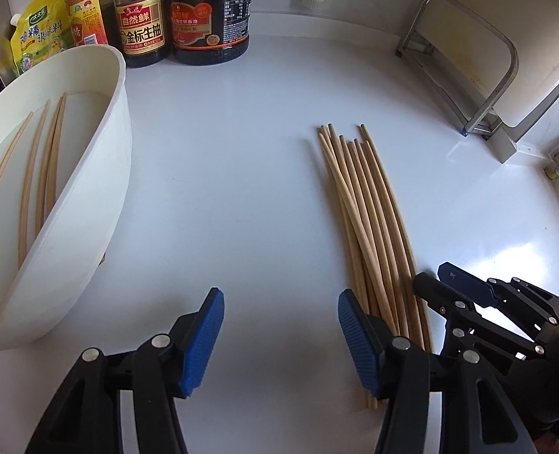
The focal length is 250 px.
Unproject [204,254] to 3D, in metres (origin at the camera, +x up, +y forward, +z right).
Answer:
(-0.018, 0.161, -0.050)

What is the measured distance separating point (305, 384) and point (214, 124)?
218 millimetres

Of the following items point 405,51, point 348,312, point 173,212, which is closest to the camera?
point 348,312

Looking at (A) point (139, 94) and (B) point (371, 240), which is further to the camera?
(A) point (139, 94)

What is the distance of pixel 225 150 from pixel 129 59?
219 mm

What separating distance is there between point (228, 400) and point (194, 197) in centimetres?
14.2

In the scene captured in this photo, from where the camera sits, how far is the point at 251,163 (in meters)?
0.196

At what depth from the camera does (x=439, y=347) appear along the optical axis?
153 millimetres

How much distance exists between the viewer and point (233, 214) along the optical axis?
17.5 centimetres

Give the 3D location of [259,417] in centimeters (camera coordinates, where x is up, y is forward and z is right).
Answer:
(-11.8, 12.2, -1.3)

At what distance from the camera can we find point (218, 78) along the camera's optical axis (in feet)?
0.788

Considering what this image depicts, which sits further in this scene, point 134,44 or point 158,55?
point 158,55

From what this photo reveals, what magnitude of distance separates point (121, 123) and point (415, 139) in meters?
0.281

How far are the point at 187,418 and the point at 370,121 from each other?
0.308 m

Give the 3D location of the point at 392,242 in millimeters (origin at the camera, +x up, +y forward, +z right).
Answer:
(-12, 184, 89)

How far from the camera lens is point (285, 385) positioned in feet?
0.437

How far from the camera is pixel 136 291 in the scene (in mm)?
143

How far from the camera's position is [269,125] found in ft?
0.708

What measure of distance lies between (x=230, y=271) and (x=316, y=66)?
0.907 ft

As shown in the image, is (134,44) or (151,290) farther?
(134,44)

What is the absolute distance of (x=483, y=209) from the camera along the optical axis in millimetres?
220

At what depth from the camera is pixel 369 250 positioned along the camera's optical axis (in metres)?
0.167

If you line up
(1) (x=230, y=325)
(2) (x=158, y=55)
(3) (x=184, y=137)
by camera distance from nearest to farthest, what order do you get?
1. (1) (x=230, y=325)
2. (3) (x=184, y=137)
3. (2) (x=158, y=55)
